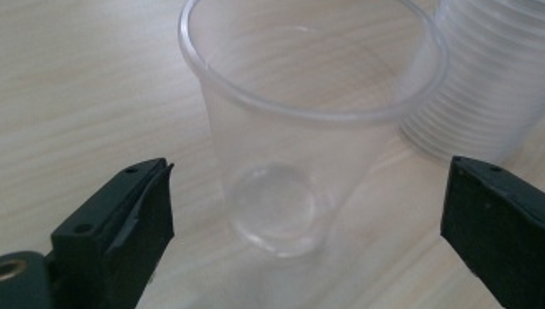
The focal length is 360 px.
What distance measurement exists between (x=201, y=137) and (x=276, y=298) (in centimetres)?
9.0

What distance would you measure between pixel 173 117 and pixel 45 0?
151 millimetres

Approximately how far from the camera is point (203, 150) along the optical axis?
0.185 meters

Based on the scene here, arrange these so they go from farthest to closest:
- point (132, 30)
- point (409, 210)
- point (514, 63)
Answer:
1. point (132, 30)
2. point (409, 210)
3. point (514, 63)

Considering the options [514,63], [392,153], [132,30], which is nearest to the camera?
[514,63]

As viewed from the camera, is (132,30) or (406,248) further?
(132,30)

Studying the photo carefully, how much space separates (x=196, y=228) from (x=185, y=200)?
0.016 metres

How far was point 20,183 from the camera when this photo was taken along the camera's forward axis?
16.3cm

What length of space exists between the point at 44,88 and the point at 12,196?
0.233 ft

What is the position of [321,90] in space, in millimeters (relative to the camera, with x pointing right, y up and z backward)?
(30, 39, -222)

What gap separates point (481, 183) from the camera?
0.267ft

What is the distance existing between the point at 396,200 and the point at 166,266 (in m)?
0.111

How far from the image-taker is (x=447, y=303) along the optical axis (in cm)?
14.7

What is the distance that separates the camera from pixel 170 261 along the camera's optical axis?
0.483ft

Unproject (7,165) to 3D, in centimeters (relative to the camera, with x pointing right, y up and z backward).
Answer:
(-12.4, -0.5, -16.8)

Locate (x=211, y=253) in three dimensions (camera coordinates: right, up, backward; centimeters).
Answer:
(-2.5, -4.1, -15.1)

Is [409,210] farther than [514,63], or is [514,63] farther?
[409,210]

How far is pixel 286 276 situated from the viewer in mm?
148

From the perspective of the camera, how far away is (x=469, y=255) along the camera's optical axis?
86mm

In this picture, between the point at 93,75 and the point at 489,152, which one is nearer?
the point at 489,152

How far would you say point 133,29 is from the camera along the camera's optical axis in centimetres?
24.3

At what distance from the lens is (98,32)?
237mm

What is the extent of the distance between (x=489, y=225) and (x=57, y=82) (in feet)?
0.720
